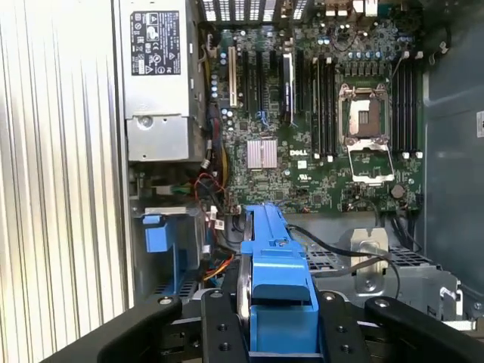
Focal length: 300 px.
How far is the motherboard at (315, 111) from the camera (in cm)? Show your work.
Physical size ≈ 29.9 cm
Opposite edges: (314, 15), (318, 211)
Apparent size = √((318 - 314)² + (211 - 15)²) = 196 px
Depth = focal length · physical size / apparent size = 300 · 29.9 / 196 = 45.8 cm
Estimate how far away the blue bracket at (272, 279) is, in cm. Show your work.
Physical size ≈ 2.1 cm
Opposite edges: (251, 282), (310, 276)
Apparent size = √((310 - 251)² + (282 - 276)²) = 59 px
Depth = focal length · physical size / apparent size = 300 · 2.1 / 59 = 10.7 cm
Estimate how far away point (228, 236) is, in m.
0.479
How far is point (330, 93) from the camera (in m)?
0.451
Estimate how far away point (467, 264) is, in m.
0.373
